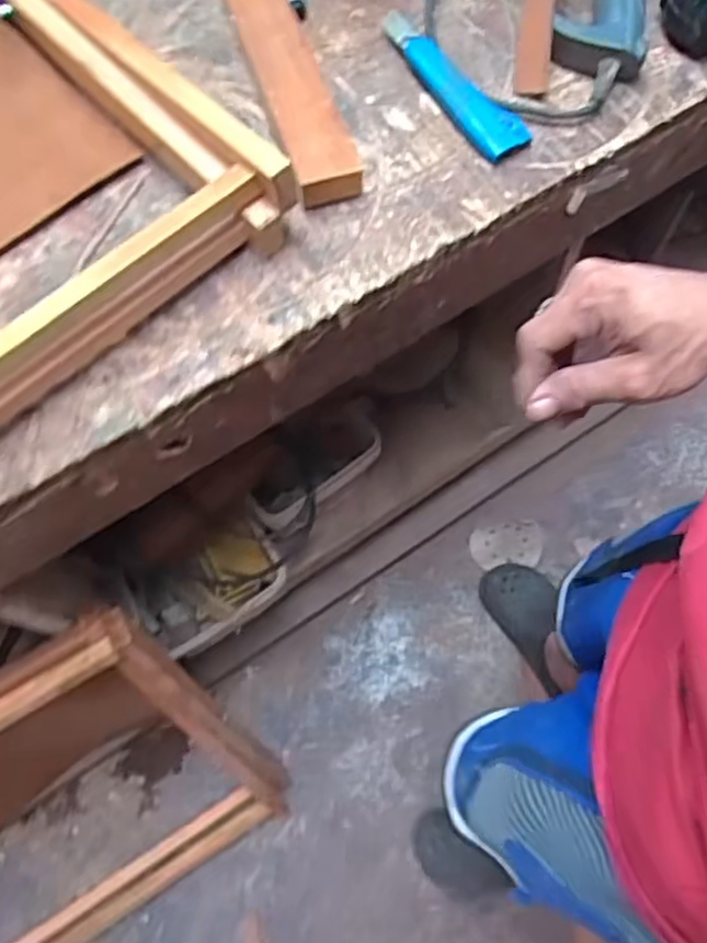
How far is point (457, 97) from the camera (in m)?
0.597
